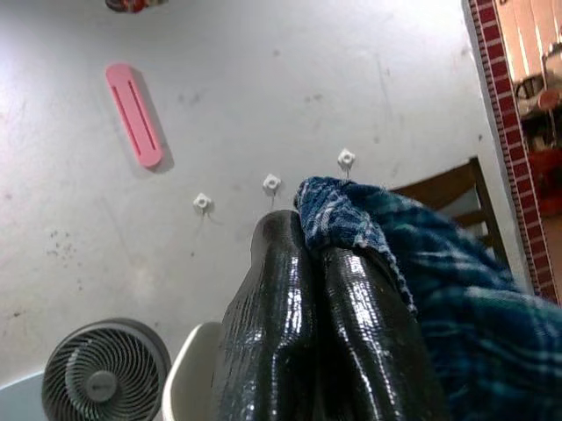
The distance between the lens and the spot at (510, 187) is 107 cm.
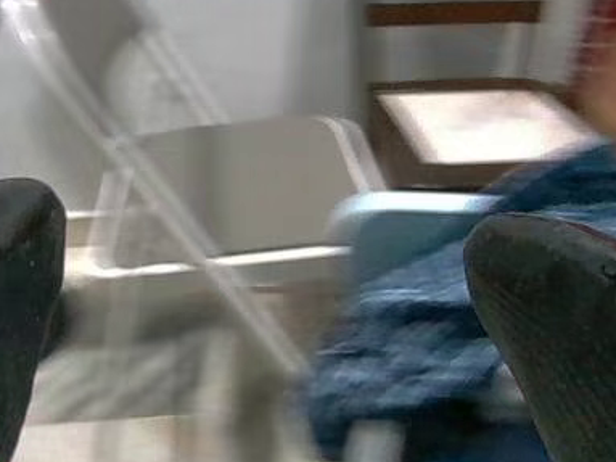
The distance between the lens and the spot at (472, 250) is 11 cm.
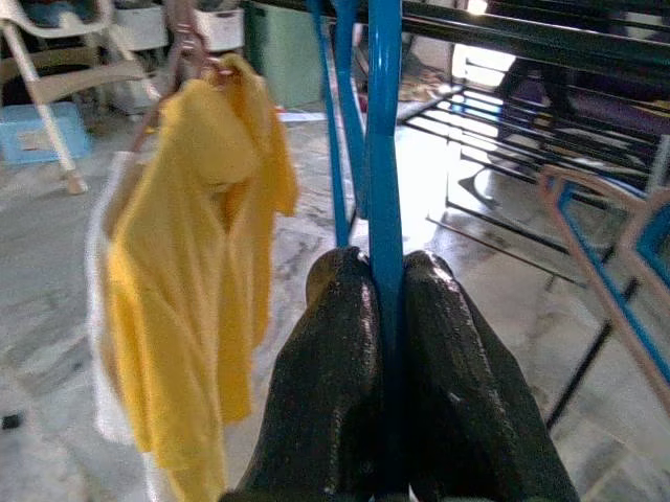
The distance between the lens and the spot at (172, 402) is 35 cm.
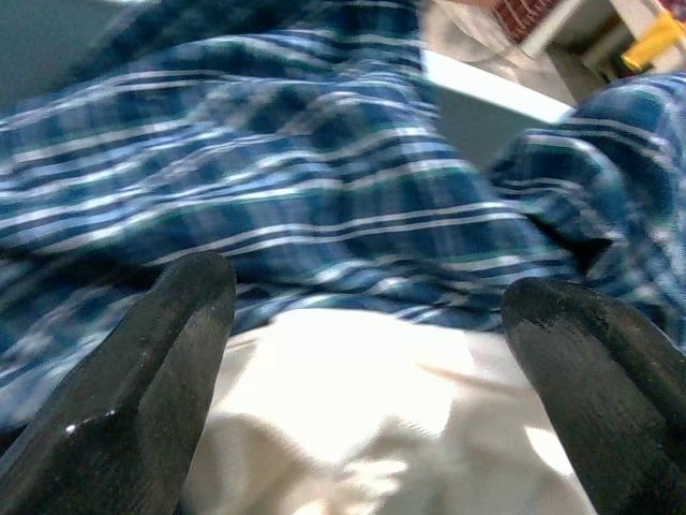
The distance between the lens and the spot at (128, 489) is 6 cm.
